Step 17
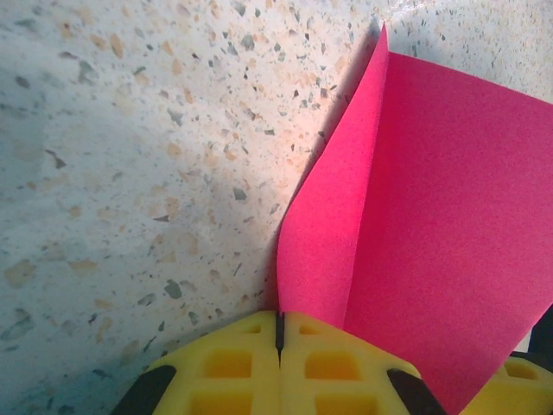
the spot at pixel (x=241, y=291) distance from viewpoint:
87 mm
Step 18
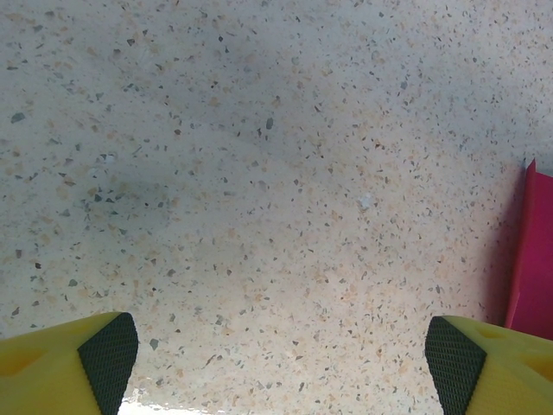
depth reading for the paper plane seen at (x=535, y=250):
217 mm
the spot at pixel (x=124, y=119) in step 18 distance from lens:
130 mm
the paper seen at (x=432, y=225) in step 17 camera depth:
106 mm
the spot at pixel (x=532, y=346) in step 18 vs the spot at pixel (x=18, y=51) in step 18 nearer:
the spot at pixel (x=532, y=346) in step 18
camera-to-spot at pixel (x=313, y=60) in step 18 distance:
163 mm
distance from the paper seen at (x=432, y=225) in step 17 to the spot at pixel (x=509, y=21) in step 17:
183 mm
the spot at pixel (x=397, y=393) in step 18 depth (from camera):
183 mm
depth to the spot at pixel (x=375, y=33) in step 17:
111 mm
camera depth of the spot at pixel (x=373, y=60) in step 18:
177 mm
